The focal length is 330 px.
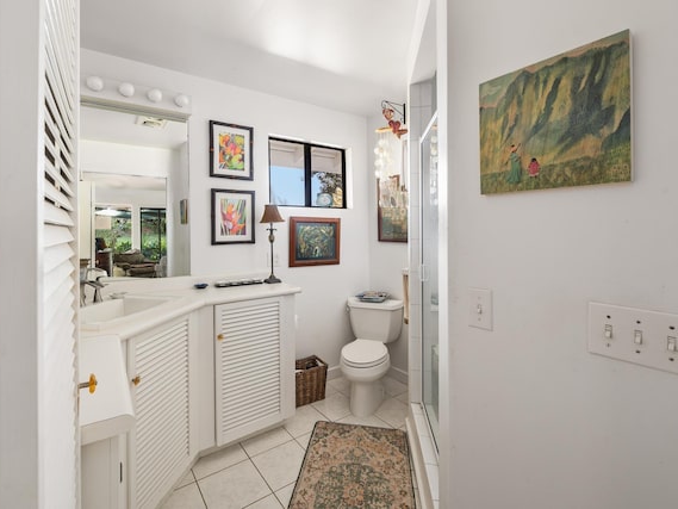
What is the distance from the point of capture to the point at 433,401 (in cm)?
207

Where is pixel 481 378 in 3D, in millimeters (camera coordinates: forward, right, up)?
(1052, 459, -397)

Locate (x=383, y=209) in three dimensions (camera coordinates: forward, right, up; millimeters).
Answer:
(3000, 402, 412)

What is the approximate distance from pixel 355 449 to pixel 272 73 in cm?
251

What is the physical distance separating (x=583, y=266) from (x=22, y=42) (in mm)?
1075

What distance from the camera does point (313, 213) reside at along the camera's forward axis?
2.92 meters

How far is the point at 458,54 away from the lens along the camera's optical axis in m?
1.10

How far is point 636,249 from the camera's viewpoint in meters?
0.74

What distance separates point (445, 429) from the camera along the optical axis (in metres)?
1.18

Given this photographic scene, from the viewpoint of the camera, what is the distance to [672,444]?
0.70 meters

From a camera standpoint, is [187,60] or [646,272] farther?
[187,60]

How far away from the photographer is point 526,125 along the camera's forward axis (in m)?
0.92

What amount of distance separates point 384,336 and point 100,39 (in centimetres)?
272

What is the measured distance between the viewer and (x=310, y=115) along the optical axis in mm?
2834

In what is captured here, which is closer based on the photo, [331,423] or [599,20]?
[599,20]

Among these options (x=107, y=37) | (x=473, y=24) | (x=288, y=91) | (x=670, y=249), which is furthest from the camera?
(x=288, y=91)

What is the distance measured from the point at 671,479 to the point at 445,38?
4.49ft

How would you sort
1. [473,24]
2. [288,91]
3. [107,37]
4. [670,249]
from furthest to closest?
[288,91] → [107,37] → [473,24] → [670,249]

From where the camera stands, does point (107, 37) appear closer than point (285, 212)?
Yes

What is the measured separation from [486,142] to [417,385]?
1.72 meters

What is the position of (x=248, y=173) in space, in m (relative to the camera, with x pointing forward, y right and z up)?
(2.51, -0.68, 0.61)

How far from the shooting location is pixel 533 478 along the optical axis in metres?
0.93

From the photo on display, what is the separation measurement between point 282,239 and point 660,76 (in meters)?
2.36
